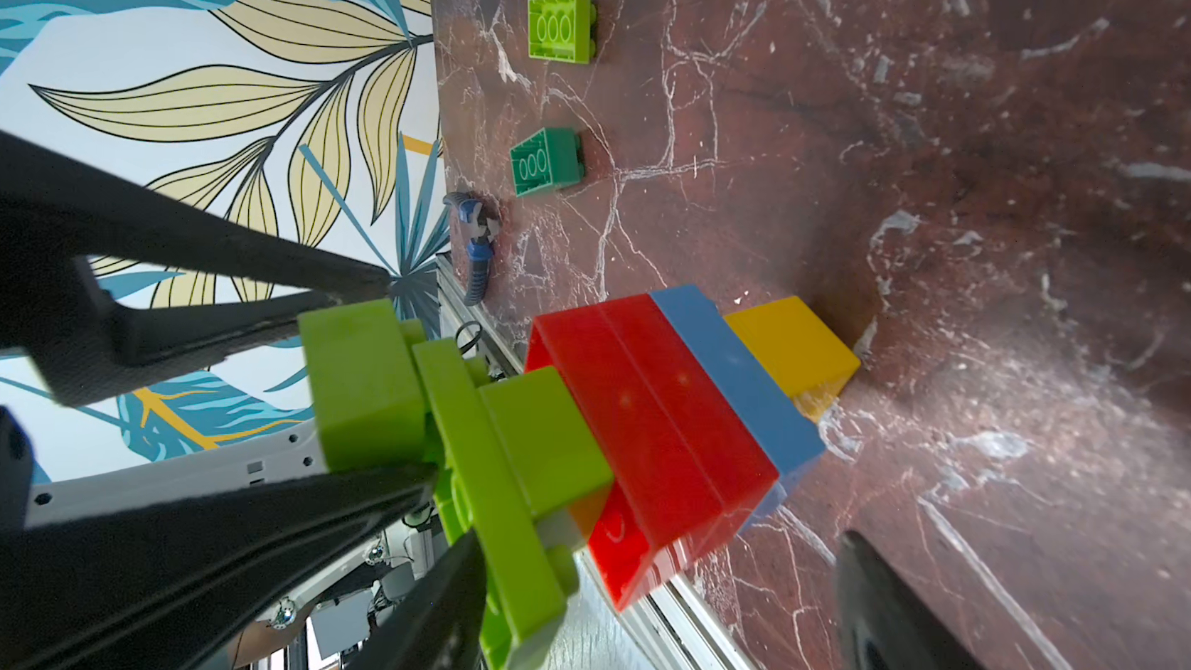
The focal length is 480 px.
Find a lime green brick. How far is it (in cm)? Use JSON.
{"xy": [363, 382], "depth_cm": 10.4}
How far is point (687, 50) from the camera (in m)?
0.210
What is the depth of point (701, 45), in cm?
20.3
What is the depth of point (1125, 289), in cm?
10.8
